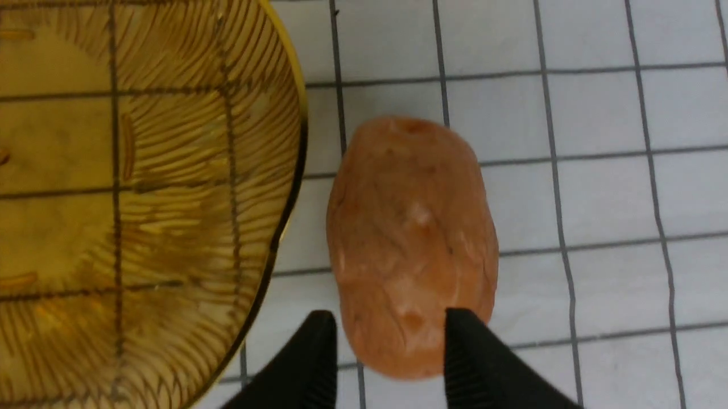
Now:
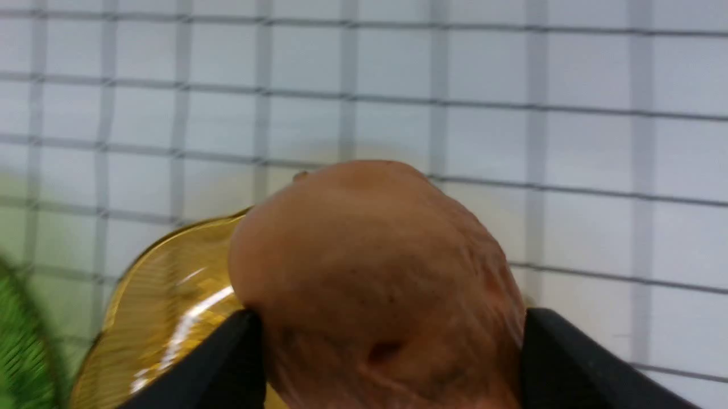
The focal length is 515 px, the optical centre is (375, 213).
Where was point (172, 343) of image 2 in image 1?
out of view
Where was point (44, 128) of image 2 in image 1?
out of view
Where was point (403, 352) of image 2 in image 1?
moved
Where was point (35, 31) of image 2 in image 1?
out of view
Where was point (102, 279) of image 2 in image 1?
out of view
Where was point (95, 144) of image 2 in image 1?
out of view
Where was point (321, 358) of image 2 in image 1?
moved
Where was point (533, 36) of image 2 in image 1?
out of view
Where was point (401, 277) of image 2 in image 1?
moved
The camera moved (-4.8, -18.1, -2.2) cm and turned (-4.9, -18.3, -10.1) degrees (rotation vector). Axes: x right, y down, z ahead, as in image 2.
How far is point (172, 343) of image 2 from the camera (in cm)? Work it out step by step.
Match in image 1: out of view, so can't triangulate
Estimated depth ≈ 27.6 cm
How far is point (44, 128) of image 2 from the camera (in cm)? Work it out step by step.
Match in image 1: out of view, so can't triangulate
Estimated depth ≈ 30.3 cm
